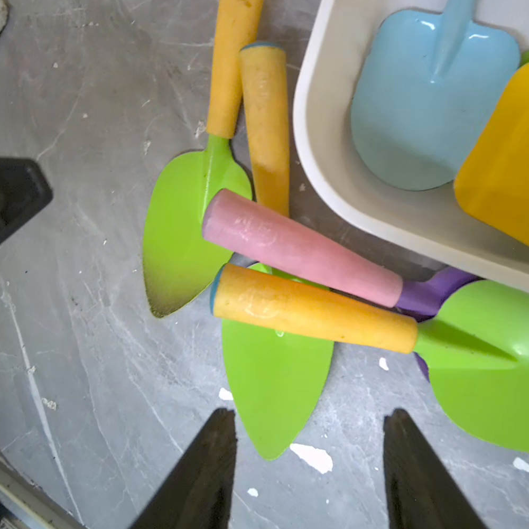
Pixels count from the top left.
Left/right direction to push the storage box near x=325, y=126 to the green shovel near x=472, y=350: right.
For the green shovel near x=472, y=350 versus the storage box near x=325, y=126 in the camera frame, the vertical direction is down.
